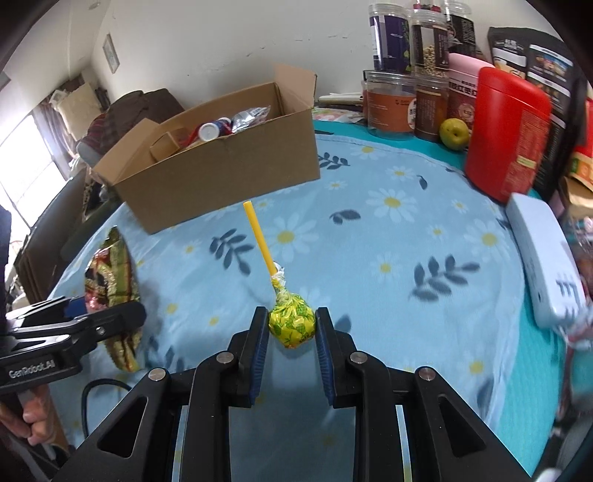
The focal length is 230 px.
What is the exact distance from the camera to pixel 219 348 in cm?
14.6

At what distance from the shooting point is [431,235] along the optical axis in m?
0.171

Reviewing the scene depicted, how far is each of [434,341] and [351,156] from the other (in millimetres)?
242

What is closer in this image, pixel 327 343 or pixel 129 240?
pixel 327 343

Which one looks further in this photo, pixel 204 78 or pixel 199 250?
pixel 204 78

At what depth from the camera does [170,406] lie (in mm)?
56

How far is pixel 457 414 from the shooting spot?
4.2 cm

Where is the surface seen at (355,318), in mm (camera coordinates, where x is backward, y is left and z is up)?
(-144, -42, -43)

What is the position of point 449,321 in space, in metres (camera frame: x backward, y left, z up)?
(-0.123, -0.106, -0.046)

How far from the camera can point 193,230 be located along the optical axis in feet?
0.783

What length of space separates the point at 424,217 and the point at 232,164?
193 mm

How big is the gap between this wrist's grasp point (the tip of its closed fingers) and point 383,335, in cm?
6.0

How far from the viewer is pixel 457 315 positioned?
0.405 ft

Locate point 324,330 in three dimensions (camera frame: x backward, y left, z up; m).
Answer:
(-0.096, -0.014, -0.034)

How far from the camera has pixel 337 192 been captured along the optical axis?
0.746 feet

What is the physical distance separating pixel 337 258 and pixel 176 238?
0.180 m

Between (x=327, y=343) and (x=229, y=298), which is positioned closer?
(x=327, y=343)

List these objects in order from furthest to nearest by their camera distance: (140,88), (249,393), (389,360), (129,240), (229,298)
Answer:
1. (140,88)
2. (129,240)
3. (229,298)
4. (389,360)
5. (249,393)

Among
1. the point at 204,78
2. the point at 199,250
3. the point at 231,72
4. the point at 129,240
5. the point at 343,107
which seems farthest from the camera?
the point at 204,78

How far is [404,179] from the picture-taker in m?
0.225

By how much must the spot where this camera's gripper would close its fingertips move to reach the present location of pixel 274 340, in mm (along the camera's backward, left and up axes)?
(-15, 13, -21)

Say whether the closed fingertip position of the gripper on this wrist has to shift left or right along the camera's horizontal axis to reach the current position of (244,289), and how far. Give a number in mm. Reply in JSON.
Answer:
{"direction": "left", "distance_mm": 39}

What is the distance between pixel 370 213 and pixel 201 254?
165mm

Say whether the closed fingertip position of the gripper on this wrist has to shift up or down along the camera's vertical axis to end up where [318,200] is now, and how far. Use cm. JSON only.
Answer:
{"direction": "up", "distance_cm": 9.0}

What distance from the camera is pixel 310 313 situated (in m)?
0.112

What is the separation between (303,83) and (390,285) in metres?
0.221

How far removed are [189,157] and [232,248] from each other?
0.099 meters
